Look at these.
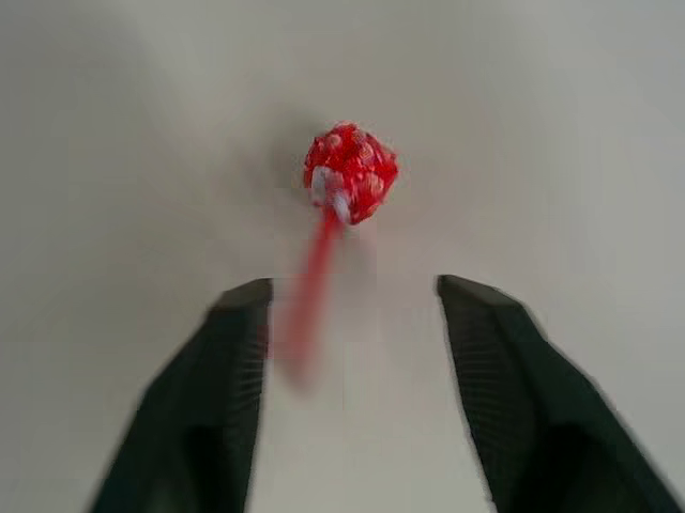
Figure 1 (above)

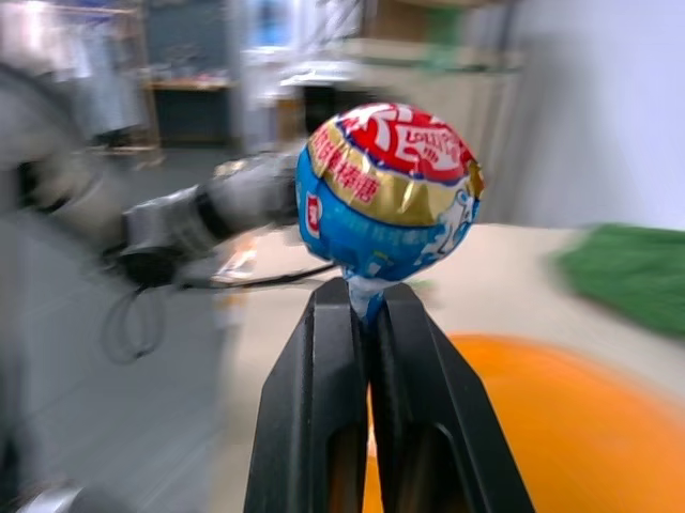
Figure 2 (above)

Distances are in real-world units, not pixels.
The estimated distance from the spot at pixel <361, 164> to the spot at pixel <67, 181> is 0.31 m.
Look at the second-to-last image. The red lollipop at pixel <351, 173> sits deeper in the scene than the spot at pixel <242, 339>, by 0.05 m.
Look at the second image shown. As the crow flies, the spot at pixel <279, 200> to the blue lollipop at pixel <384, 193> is 0.27 m.
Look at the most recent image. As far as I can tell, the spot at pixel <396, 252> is 0.07 m from the camera.
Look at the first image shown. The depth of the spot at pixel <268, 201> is 0.13 m.
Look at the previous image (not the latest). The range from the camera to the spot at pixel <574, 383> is 0.06 m.
